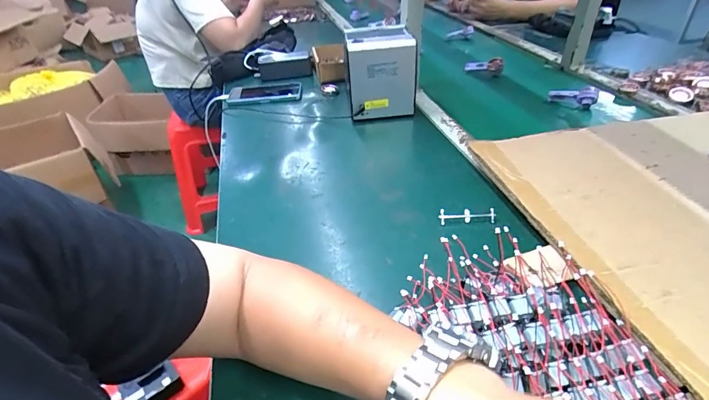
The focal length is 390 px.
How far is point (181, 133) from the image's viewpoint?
1.448m

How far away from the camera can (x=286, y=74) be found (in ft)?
3.205

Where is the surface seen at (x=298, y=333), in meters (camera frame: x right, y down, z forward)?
(-0.041, 0.097, 0.284)

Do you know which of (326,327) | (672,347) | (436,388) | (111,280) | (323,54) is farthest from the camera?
(323,54)

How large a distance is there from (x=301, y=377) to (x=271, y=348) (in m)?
0.032

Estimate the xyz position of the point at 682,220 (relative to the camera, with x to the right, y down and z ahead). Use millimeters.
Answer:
(391, 24, 464)

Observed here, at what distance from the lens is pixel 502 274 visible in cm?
42.1

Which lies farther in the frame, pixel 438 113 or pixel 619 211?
pixel 438 113

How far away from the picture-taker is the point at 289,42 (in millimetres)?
1126

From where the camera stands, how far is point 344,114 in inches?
30.57

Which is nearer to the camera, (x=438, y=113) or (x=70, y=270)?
(x=70, y=270)

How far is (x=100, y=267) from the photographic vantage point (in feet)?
0.745

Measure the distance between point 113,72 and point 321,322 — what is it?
101.16 inches

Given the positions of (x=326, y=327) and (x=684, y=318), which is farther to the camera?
(x=684, y=318)

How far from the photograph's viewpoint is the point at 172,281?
0.271 m

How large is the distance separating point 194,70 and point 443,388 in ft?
4.242

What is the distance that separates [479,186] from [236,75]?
0.740m

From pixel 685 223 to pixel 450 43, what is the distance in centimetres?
98.1

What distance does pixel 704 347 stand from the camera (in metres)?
0.337

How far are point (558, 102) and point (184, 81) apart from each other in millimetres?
1097

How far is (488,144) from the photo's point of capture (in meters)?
0.613

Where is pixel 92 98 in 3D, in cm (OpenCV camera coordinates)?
(-140.3, -54.1, 209.0)

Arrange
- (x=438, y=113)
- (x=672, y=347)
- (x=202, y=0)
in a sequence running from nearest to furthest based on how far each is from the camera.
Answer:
(x=672, y=347) → (x=438, y=113) → (x=202, y=0)
